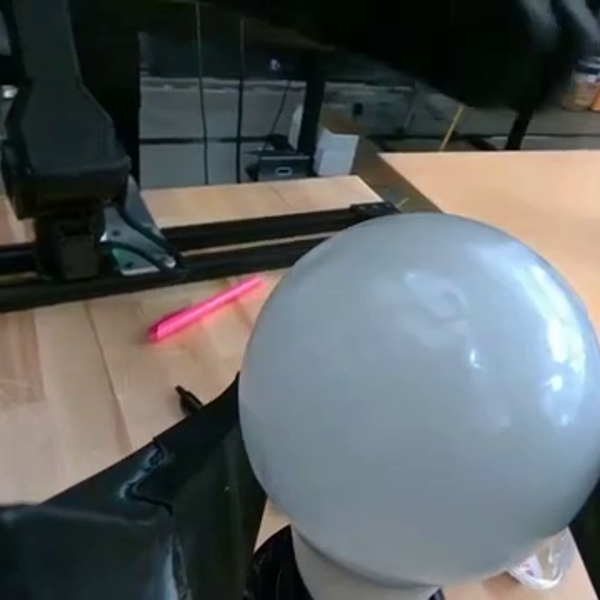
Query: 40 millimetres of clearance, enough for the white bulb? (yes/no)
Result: No.
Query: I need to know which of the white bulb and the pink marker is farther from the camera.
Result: The pink marker.
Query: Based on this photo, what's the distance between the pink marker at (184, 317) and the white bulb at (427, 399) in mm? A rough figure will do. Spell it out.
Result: Three hundred ninety-four millimetres.
